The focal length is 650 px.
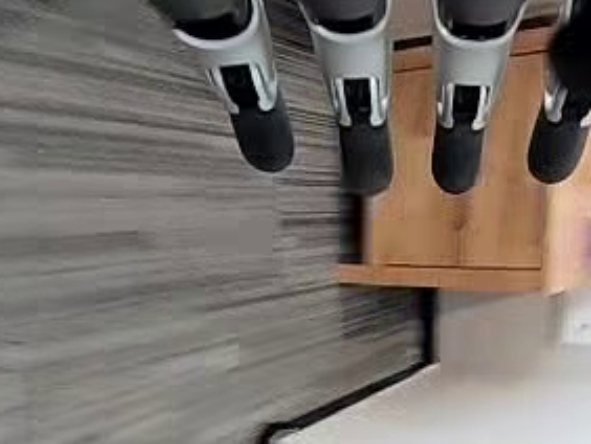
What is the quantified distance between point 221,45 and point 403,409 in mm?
1175

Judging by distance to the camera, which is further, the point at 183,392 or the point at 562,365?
the point at 562,365

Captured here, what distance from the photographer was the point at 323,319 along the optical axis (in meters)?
1.106

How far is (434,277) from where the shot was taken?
1.163 metres

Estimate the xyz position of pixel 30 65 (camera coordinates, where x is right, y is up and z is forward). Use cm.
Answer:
(-25.9, 15.2, 79.2)

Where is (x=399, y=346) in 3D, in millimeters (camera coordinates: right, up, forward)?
(201, -246, 1286)

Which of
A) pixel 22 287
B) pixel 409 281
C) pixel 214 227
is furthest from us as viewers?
pixel 409 281

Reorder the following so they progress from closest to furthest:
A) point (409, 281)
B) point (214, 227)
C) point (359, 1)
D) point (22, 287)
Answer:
point (359, 1)
point (22, 287)
point (214, 227)
point (409, 281)

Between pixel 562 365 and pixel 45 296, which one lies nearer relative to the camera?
pixel 45 296

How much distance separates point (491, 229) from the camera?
3.654ft

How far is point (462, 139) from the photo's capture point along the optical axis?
216mm

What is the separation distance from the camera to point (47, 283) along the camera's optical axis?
0.804 meters

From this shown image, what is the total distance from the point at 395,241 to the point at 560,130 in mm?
1015

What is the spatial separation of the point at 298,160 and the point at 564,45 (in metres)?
0.982

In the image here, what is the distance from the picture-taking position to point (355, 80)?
0.575ft

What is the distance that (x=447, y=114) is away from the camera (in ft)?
0.627

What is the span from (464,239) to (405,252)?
0.116 metres

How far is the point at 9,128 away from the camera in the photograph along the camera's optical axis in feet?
2.548

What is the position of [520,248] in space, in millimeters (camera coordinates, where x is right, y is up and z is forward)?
(377, -38, 1071)

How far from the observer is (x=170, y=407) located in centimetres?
90.5

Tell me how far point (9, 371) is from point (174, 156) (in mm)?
318

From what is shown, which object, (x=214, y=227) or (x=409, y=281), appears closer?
(x=214, y=227)

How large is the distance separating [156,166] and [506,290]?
58.2 cm
